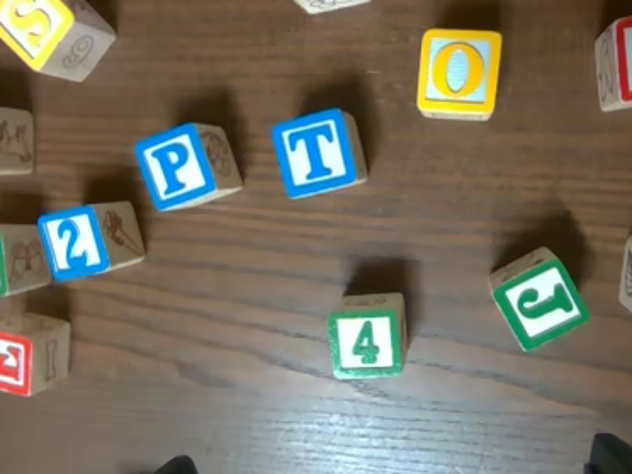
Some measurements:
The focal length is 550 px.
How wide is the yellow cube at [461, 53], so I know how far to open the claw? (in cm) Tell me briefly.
About 2.9 centimeters, judging by the image.
